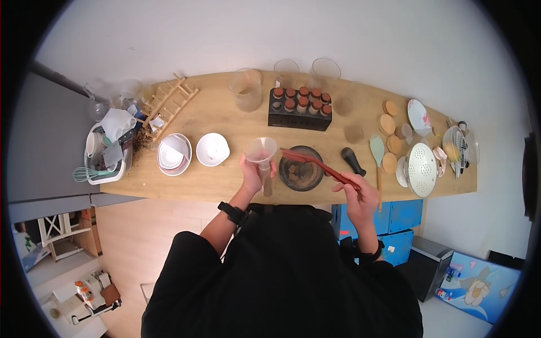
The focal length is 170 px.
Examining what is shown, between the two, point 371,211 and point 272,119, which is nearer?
point 371,211

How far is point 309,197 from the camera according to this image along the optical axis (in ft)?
1.871

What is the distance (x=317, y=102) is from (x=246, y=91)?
279 millimetres

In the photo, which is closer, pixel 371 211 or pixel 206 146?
pixel 371 211

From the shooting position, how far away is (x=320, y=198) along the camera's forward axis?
56.9 centimetres

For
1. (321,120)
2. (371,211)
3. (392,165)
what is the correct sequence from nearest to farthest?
(371,211) < (321,120) < (392,165)

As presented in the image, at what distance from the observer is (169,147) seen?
1.729 feet

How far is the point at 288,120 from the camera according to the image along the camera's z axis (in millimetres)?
555

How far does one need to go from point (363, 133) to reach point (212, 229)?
2.056 feet

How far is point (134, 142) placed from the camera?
587 millimetres

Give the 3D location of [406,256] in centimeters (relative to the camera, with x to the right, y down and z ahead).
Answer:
(147.9, 87.2, 132.1)

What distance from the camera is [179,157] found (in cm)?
52.0

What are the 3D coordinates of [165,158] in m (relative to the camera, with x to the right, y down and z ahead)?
(-0.375, -0.067, 0.522)

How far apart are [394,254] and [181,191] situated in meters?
1.889

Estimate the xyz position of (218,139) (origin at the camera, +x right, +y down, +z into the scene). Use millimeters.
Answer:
(-184, -129, 568)

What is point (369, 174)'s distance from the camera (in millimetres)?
614

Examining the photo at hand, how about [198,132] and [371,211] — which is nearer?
[371,211]

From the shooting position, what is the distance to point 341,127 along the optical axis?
0.610 m

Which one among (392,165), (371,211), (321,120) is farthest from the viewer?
(392,165)

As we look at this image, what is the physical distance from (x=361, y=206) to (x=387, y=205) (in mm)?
1292

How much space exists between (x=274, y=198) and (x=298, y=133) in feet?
0.812

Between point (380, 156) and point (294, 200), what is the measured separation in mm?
405

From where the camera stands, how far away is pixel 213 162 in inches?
22.39
